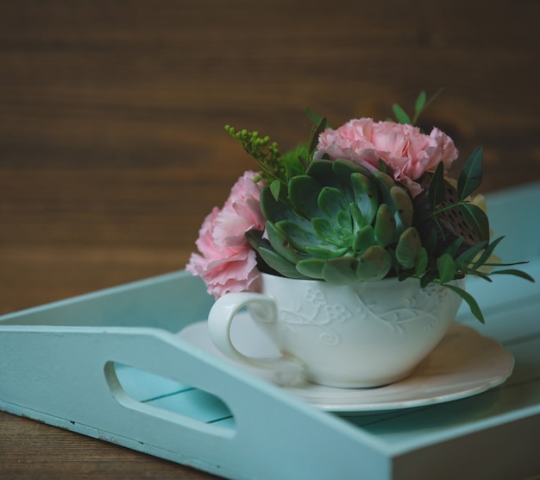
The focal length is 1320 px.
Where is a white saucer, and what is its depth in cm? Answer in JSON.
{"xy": [419, 388], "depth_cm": 63.8}
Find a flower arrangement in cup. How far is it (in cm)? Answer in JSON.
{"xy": [352, 211], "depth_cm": 60.5}
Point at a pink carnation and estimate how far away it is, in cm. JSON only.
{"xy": [389, 148], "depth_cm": 62.3}
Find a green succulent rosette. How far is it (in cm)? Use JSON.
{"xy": [338, 225], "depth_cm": 61.4}
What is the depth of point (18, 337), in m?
0.644
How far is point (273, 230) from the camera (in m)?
0.608
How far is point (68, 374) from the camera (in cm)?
63.8
